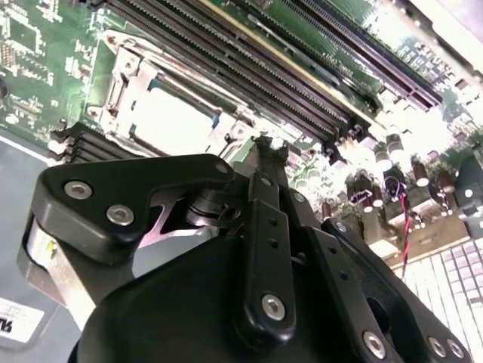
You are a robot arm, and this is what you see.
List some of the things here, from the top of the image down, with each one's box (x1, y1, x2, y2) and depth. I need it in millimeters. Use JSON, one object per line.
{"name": "green motherboard", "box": [0, 0, 479, 145], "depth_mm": 170}
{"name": "green RAM module", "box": [211, 0, 382, 95], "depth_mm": 140}

